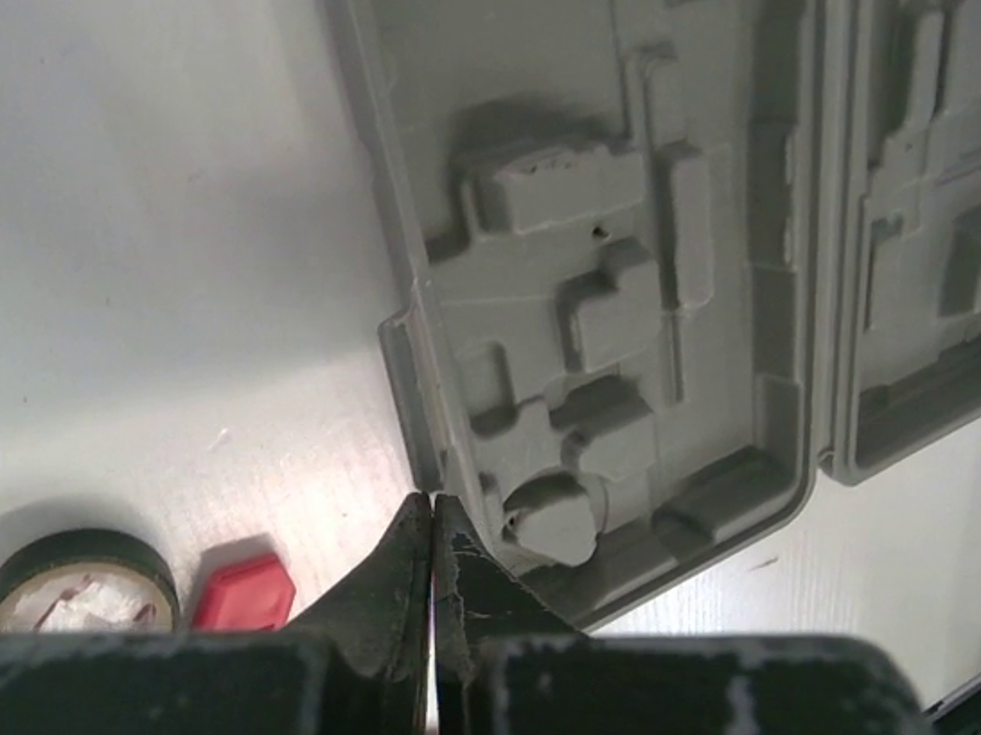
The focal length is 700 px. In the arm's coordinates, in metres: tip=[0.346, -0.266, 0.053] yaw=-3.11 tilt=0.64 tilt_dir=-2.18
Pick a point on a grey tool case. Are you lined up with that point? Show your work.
Grey tool case: at (698, 227)
Where the gripper would land, going straight down: (368, 443)
Offset right in the image ≈ 0.089 m
Offset up in the image ≈ 0.052 m
Image right, in the arm's axes = (cos(yaw), sin(yaw)) = (cos(-3.11), sin(-3.11)) = (-1.000, -0.032)
Image up, in the arm's axes = (-sin(yaw), cos(yaw)) = (0.032, -1.000)
Move = offset right × image right + offset up × image up = 0.089 × (-1.000, -0.032) + 0.052 × (0.032, -1.000) = (-0.087, -0.055) m
Goal = tip + move = (0.346, -0.266) + (-0.087, -0.055) = (0.259, -0.321) m
Length of the move = √((-0.087)² + (-0.055)²) = 0.103 m
Lined up (within 0.02 m)? 0.103 ≥ 0.02, so no
